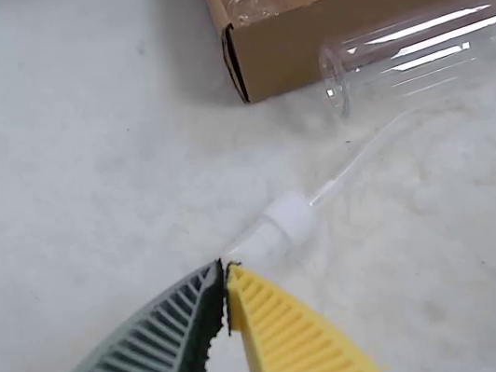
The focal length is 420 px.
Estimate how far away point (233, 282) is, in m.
0.12
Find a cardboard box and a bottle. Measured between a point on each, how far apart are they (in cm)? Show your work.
Cardboard box: pixel (272, 53), depth ~ 21.0 cm
Bottle: pixel (415, 61), depth ~ 22.3 cm
Offset across the image ~ 7.6 cm
Depth offset = 22.3 - 21.0 = 1.3 cm
Distance = sqrt(offset across the image**2 + depth offset**2) = sqrt(7.6**2 + 1.3**2) = 7.7 cm
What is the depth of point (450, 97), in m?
0.21
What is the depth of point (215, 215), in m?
0.21
